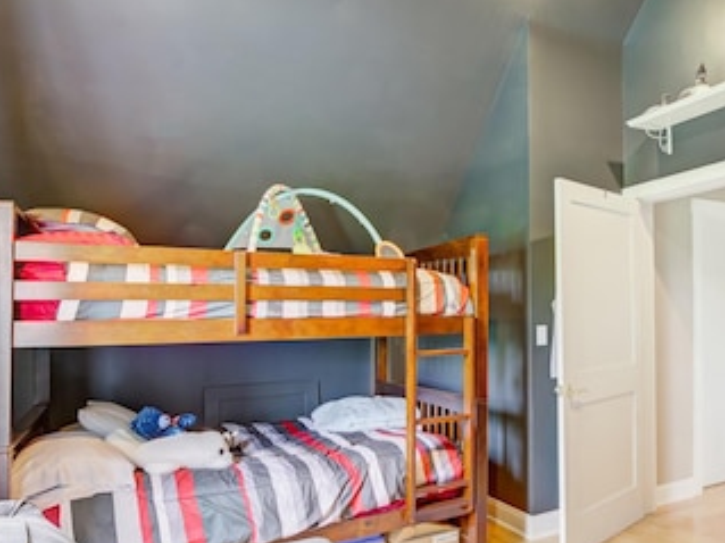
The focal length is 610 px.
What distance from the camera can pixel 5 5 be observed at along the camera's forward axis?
300 centimetres

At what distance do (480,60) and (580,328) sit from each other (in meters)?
1.67

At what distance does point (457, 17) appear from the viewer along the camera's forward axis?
11.2 ft

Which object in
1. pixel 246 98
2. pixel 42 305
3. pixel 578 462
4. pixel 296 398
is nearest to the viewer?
pixel 42 305

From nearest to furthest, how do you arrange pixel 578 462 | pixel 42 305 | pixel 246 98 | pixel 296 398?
pixel 42 305, pixel 578 462, pixel 246 98, pixel 296 398

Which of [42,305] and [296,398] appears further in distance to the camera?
[296,398]

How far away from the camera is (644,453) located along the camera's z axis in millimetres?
3459

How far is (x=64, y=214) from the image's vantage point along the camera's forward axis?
3.01 m

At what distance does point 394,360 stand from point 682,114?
237 cm

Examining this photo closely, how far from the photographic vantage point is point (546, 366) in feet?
11.2

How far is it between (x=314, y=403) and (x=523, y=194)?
2.09 metres

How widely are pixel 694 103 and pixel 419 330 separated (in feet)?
5.98

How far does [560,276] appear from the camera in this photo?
293cm

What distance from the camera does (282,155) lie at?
3.78 m

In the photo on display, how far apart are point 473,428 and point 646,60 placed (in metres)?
2.46

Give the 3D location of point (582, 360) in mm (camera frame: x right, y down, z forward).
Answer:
(1160, 463, 3003)

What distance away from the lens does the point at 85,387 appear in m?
4.04

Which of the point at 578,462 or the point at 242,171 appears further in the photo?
the point at 242,171

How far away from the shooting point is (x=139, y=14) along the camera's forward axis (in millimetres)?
3114

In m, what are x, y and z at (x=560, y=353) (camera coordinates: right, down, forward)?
(0.99, 0.41, 2.88)

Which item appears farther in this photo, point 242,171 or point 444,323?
point 242,171

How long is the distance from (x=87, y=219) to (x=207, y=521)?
1452 millimetres

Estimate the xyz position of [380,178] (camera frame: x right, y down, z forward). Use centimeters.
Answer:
(16, -57, 400)
